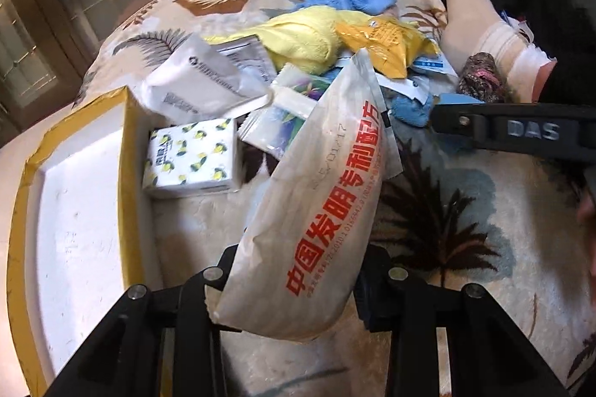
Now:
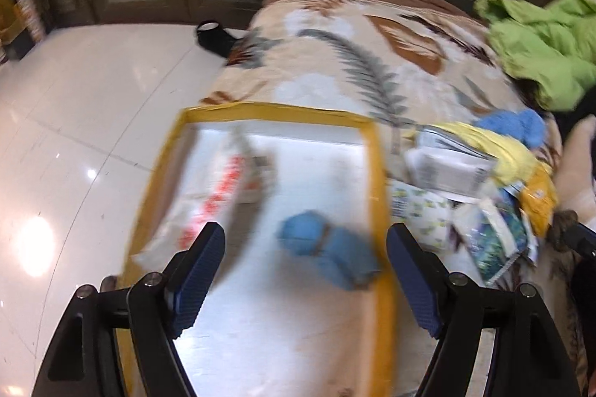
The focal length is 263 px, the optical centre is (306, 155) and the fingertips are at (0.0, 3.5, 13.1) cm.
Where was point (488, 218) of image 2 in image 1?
[290, 110]
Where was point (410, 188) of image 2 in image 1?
[176, 129]
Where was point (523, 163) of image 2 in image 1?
[320, 23]
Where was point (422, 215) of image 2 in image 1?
[187, 151]
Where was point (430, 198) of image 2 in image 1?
[202, 128]
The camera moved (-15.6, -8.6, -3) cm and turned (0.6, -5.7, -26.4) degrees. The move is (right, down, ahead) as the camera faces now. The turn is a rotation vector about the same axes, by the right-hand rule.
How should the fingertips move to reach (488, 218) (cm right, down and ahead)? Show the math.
In image 1: (290, 110)
Lens distortion: too large to triangulate
Depth: about 20.4 cm
Right of the camera: about 17.6 cm
Down from the camera: about 6.0 cm
Offset = (right, down, depth) - fingertips = (17.6, 6.0, 20.4) - (0.0, 3.5, 13.1) = (17.6, 2.5, 7.3) cm
Would the fingertips close on that exact spot? no
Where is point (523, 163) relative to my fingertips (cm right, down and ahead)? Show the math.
In image 1: (320, 23)
Lens distortion: too large to triangulate
Depth: about 21.1 cm
Right of the camera: about 23.4 cm
Down from the camera: about 0.8 cm
Offset = (right, down, depth) - fingertips = (23.4, 0.8, 21.1) - (0.0, 3.5, 13.1) = (23.4, -2.7, 8.0) cm
Would the fingertips close on that exact spot? no
